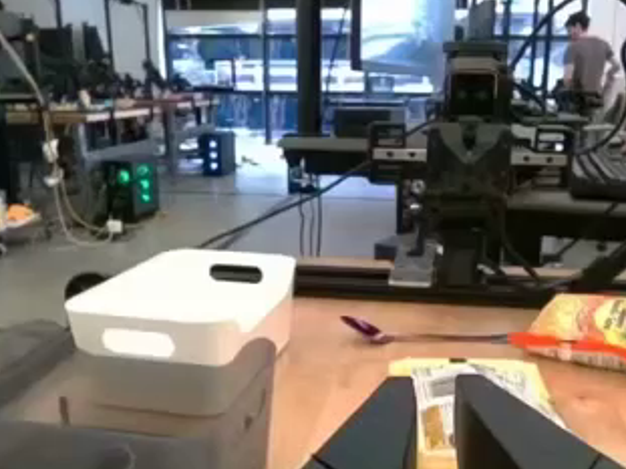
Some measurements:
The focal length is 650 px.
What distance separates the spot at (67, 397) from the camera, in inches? 19.2 inches.
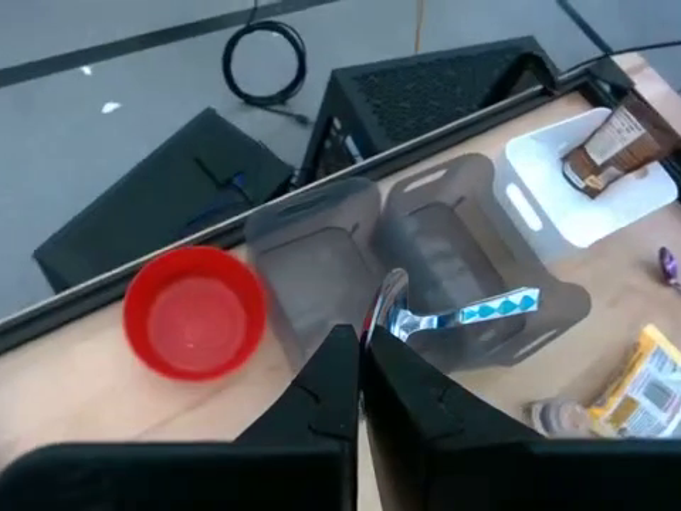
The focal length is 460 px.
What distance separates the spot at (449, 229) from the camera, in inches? 21.3 inches.
